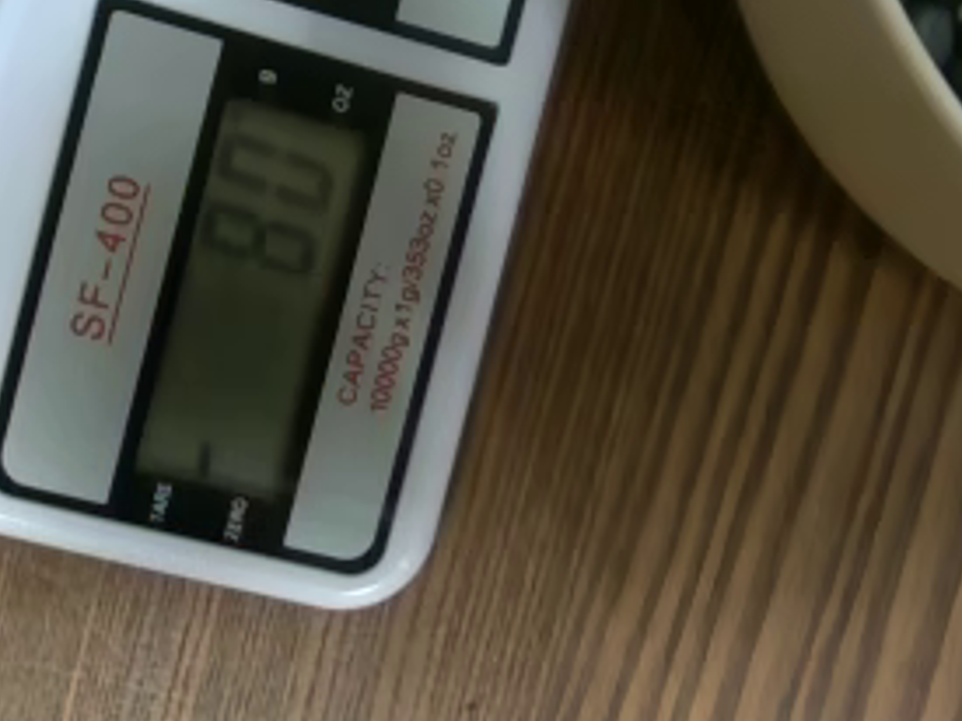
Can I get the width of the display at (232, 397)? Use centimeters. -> 2.1 centimeters.
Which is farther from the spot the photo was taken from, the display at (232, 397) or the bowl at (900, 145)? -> The display.
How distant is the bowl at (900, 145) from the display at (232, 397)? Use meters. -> 0.086 meters.
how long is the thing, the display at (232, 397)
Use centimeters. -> 5.1 centimeters.
